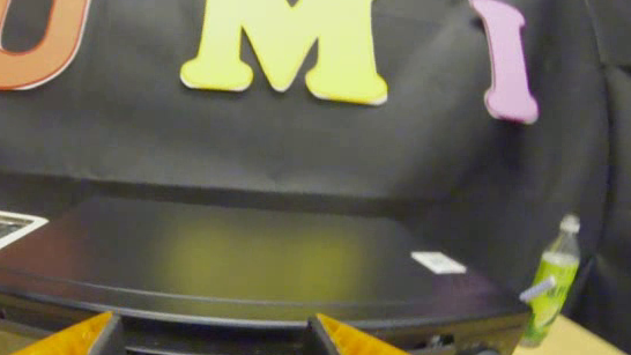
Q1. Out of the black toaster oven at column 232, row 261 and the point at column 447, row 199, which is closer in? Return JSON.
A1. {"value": "black toaster oven at column 232, row 261"}

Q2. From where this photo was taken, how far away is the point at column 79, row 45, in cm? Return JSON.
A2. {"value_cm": 47.1}

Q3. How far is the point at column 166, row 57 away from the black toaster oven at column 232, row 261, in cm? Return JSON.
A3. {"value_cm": 44.0}

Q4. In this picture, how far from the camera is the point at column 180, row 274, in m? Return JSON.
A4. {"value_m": 0.189}

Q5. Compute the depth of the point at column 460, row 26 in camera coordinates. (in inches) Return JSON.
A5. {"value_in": 26.2}

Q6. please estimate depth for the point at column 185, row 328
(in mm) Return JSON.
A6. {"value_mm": 143}

